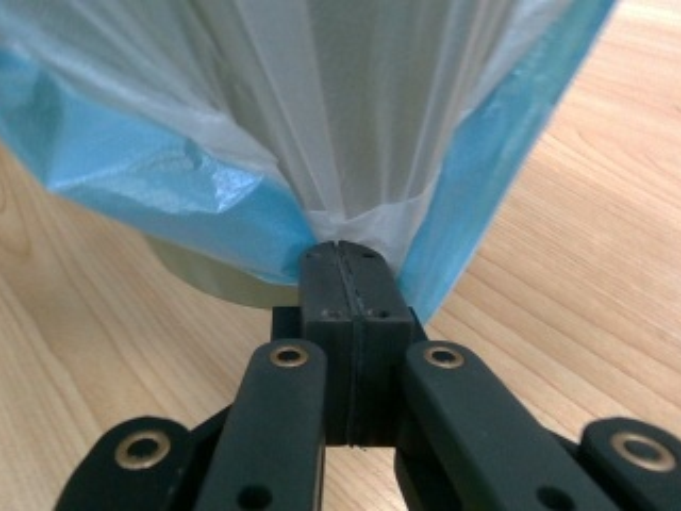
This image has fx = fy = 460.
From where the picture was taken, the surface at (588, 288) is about 7 inches away.
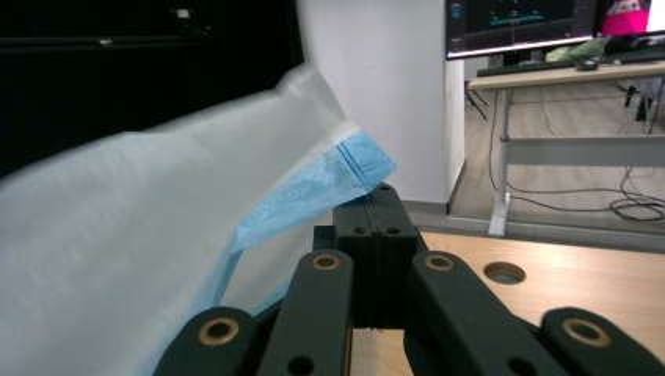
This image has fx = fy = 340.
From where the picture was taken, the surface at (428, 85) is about 67 inches away.
